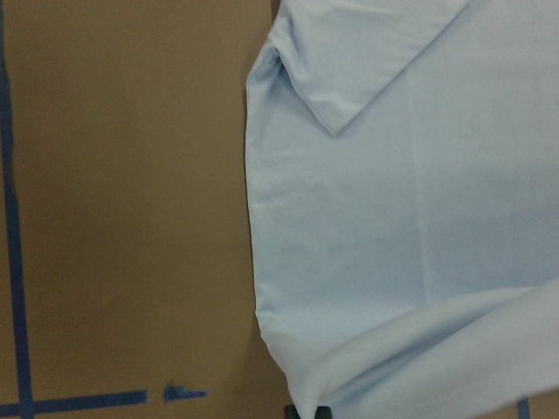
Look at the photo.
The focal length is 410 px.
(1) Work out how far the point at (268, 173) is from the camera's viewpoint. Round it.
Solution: about 13 inches
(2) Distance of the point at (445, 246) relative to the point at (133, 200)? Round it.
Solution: about 10 inches
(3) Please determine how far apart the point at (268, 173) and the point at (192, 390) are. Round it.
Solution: about 7 inches
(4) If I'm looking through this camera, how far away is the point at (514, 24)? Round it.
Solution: about 13 inches
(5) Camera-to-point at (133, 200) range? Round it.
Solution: about 13 inches
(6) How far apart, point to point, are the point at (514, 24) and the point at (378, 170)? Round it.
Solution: about 7 inches
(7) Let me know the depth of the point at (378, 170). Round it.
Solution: about 13 inches
